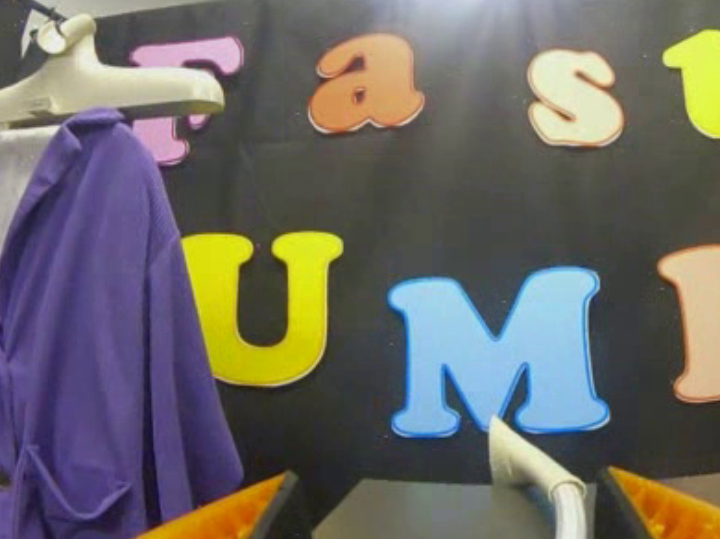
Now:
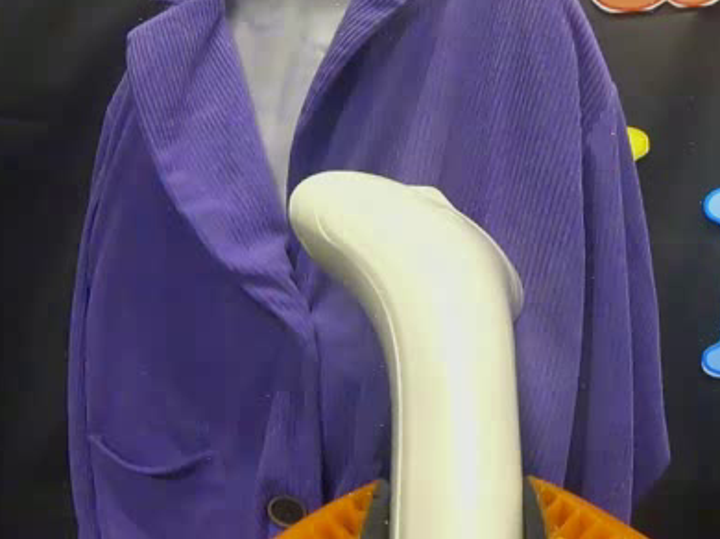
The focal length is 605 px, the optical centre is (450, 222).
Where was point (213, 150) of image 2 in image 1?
out of view
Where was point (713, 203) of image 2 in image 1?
[395, 295]
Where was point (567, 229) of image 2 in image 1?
[133, 334]
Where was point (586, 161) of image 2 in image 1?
[146, 287]
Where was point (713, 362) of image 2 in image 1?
[400, 424]
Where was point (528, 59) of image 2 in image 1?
[115, 223]
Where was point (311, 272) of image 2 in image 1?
[6, 343]
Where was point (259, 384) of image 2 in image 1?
out of view
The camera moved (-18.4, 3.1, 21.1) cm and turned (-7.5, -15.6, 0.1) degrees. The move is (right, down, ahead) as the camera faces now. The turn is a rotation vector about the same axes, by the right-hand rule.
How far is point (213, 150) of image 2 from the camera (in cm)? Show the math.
Match in image 1: out of view, so can't triangulate
Depth by eye ≈ 31.6 cm
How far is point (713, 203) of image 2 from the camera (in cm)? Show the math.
Match in image 1: (395, 295)
Lens distortion: too large to triangulate
Depth by eye ≈ 75.5 cm
